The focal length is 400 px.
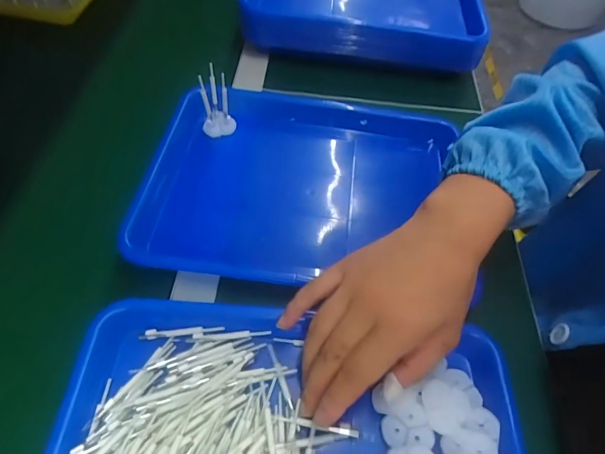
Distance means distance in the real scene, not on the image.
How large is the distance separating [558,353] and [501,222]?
12.5 centimetres

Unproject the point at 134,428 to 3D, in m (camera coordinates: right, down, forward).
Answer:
(-0.115, 0.137, 0.275)

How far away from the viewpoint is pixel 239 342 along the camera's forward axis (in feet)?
1.101

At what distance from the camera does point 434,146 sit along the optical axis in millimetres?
489

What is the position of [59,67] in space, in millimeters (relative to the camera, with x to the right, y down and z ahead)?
(-383, -250, 634)

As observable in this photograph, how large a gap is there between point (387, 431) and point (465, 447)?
0.186ft

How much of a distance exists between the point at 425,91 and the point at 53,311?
0.753 metres

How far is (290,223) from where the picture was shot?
42.3cm

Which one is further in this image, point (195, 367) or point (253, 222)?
point (253, 222)

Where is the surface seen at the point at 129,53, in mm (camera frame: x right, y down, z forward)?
(-283, -285, 660)

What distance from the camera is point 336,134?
0.495 metres

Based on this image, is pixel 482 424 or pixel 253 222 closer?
pixel 482 424

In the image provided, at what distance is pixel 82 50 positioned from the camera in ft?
2.049

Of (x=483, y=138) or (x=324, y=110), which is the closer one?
(x=483, y=138)

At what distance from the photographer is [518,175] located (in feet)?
0.990

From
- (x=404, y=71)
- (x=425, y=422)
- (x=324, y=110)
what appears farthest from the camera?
(x=404, y=71)

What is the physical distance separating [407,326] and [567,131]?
0.196 meters

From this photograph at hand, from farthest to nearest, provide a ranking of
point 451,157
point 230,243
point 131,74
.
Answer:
point 131,74, point 230,243, point 451,157

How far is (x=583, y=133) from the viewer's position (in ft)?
1.007

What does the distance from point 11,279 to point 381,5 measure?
782 mm

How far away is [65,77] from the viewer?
2.119 feet

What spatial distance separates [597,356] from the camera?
28.1 cm

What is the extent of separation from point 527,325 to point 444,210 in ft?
0.451
